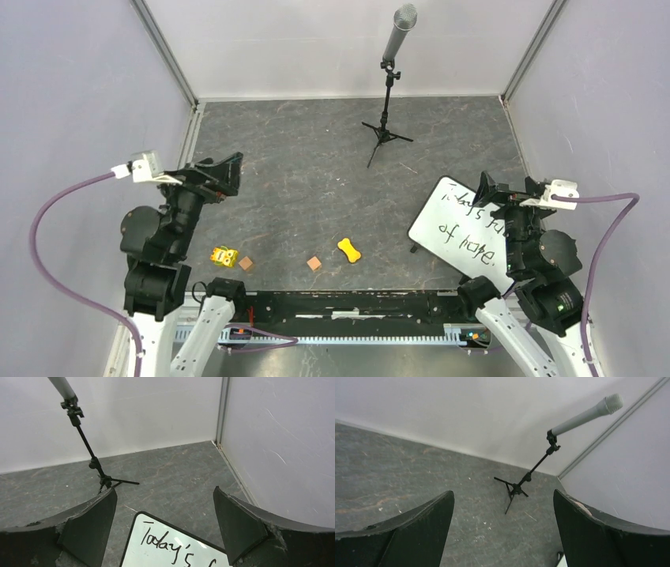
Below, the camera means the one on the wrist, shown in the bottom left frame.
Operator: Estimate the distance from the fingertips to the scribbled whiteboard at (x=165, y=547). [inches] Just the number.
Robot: 8.4
